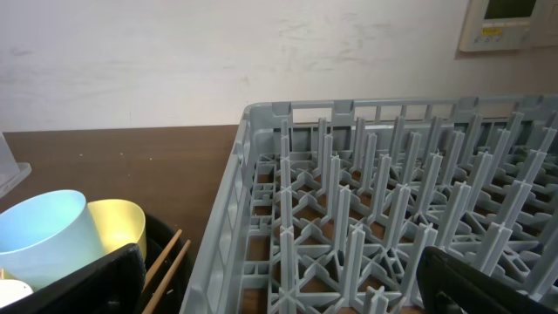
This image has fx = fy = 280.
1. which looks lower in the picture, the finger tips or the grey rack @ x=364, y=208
the finger tips
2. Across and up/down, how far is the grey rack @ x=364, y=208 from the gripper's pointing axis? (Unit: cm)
11.0 right / 13.7 down
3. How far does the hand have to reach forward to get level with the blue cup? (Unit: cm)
10.0
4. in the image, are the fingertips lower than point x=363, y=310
no
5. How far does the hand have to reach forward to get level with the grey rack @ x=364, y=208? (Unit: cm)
22.5
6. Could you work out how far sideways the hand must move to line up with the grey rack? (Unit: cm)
11.0 right
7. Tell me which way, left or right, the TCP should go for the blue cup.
left
